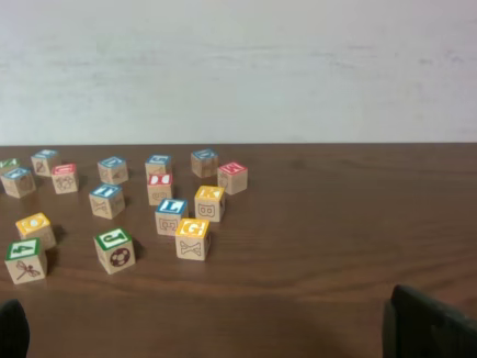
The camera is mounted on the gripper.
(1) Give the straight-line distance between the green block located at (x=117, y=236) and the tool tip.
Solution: 0.270 metres
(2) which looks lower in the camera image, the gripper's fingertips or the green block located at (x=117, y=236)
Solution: the gripper's fingertips
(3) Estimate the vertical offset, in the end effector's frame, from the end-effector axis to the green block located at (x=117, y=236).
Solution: 0.112 metres down
